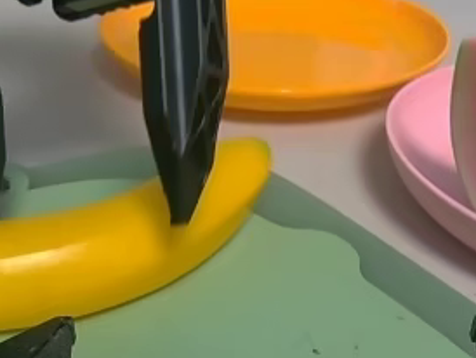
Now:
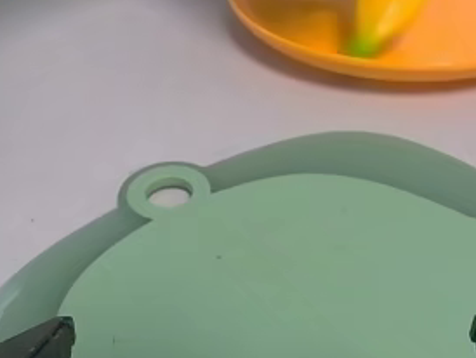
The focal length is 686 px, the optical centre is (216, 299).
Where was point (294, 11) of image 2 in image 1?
hidden
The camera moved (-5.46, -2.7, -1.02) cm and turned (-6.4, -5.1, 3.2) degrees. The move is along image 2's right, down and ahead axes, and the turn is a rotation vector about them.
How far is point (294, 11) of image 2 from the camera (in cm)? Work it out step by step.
Same point in image 1: hidden, so can't triangulate
Depth ≈ 39.3 cm
